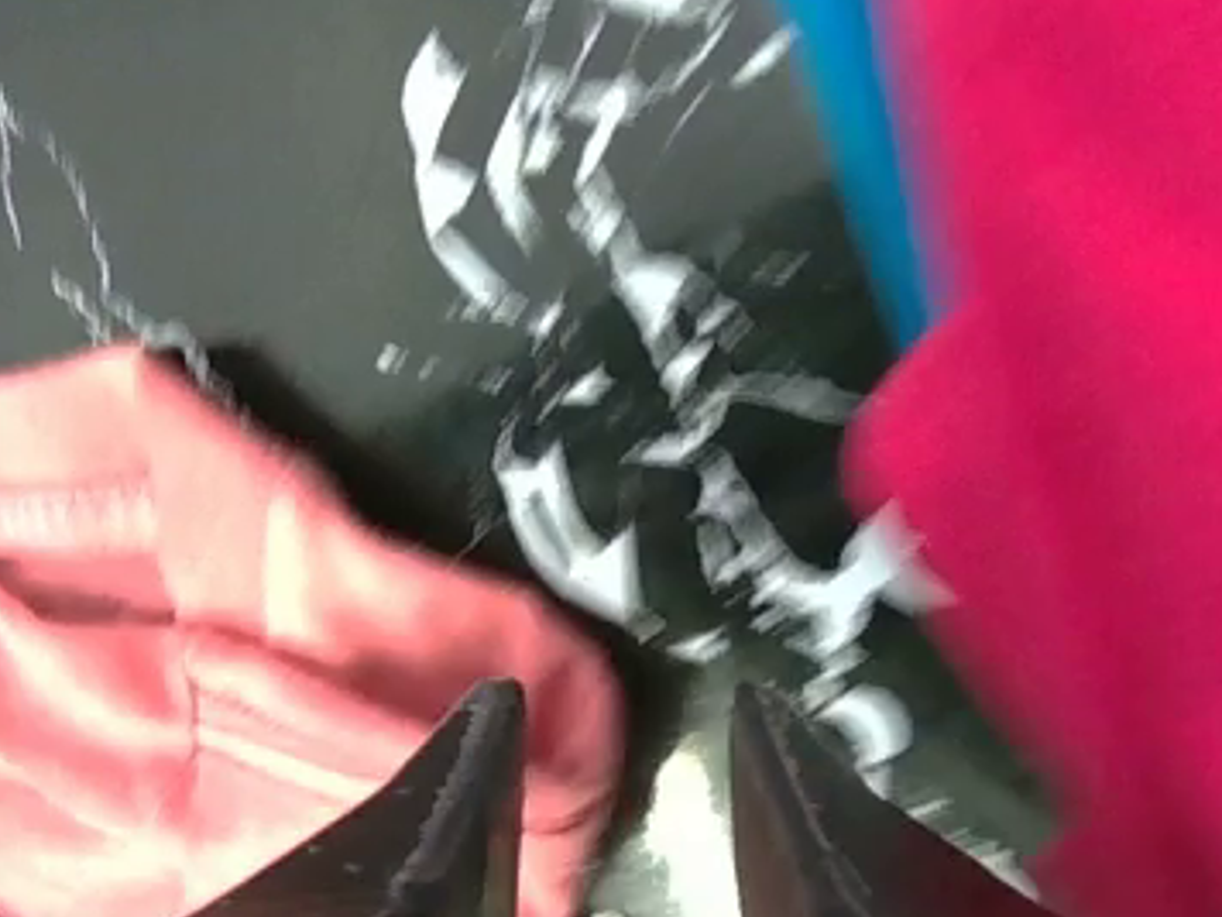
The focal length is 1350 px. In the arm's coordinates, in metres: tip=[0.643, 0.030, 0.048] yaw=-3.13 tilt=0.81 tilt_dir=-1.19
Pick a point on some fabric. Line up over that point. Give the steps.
Fabric: at (80, 654)
Where the gripper would land: (706, 660)
Error right in the image ≈ -0.096 m
Error up in the image ≈ -0.004 m
Image right, in the arm's axes = (cos(yaw), sin(yaw)) = (cos(-3.13), sin(-3.13)) = (-1.000, -0.012)
Image up, in the arm's axes = (-sin(yaw), cos(yaw)) = (0.012, -1.000)
Move = error right * image right + error up * image up = -0.096 * (-1.000, -0.012) + (-0.004) * (0.012, -1.000) = (0.096, 0.005) m
New position = tip + move = (0.643, 0.030) + (0.096, 0.005) = (0.739, 0.035) m
Distance to move = sqrt(0.096^2 + 0.005^2) = 0.096 m
Lined up to begin with (within 0.02 m)? 0.096 >= 0.02, so no
